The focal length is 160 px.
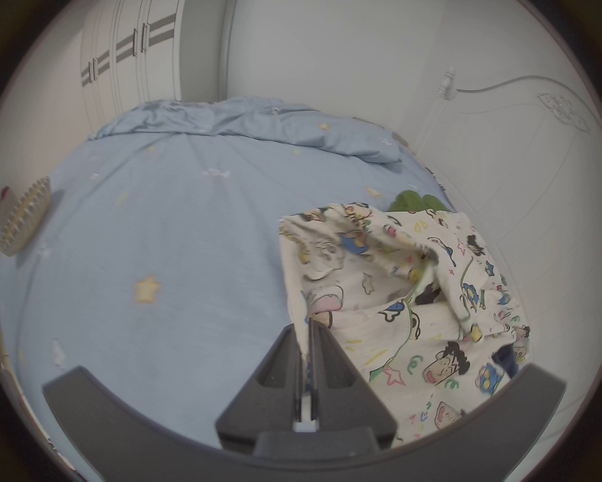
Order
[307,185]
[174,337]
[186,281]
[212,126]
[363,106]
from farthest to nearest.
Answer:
[363,106] > [212,126] > [307,185] > [186,281] > [174,337]

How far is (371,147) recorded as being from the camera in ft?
1.415

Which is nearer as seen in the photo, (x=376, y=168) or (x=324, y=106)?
(x=376, y=168)

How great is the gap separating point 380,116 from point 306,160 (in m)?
1.266

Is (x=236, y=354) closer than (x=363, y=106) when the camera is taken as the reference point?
Yes

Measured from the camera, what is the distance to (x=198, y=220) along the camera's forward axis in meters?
0.208

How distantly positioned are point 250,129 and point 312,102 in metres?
1.064

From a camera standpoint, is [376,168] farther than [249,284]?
Yes

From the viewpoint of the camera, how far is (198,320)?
0.136 metres

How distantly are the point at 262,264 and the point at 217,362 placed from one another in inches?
4.51

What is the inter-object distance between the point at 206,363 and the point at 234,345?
32 millimetres

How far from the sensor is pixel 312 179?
0.323 metres

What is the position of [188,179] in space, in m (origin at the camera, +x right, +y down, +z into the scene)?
(-0.211, -0.117, 0.258)

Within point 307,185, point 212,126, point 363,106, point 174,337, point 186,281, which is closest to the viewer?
point 174,337

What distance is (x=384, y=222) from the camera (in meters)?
0.149

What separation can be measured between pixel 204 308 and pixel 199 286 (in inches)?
1.04

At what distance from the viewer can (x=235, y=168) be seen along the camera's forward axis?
300 millimetres

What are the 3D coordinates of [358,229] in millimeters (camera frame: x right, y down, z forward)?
(58, -12, 155)

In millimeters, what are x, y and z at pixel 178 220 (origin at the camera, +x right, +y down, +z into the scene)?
(-175, -30, 201)

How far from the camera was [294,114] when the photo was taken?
46.4cm

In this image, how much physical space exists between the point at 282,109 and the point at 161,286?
0.611 meters

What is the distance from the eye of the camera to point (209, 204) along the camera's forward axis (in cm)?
23.0

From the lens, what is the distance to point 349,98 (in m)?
0.998
